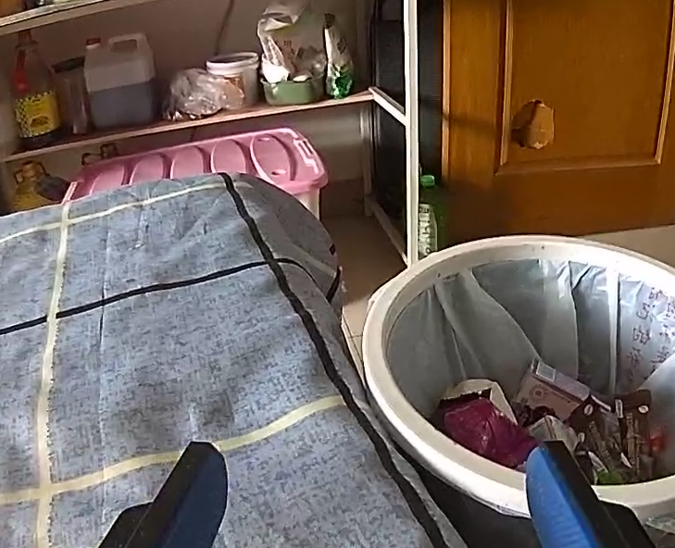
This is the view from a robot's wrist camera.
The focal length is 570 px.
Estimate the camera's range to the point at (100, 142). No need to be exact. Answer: 1.2 m
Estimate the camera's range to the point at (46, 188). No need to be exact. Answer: 1.3 m
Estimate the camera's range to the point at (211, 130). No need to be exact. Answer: 1.4 m
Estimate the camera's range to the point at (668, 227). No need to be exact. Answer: 1.5 m
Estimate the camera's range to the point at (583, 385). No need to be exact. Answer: 0.4 m
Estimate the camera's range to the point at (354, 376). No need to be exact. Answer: 0.3 m
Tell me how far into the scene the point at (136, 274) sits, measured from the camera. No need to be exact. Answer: 0.4 m
